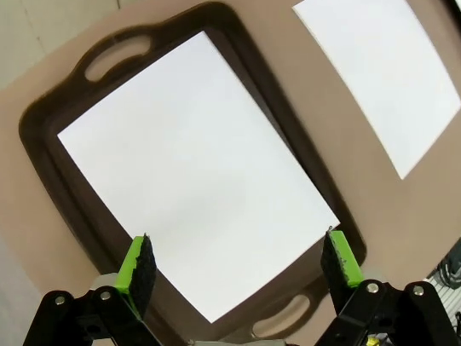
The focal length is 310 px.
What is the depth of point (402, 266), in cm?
41.3
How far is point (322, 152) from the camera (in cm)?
38.5
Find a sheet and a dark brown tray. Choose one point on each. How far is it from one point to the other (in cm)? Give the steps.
Sheet: at (179, 152), depth ≈ 34.6 cm
Dark brown tray: at (175, 322), depth ≈ 33.9 cm
Difference across the image ≈ 21.5 cm
Depth difference = 34.6 − 33.9 = 0.7 cm
Total distance = √(difference across the image² + depth difference²) = √(21.5² + 0.7²) = 21.5 cm
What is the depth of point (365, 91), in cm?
40.0
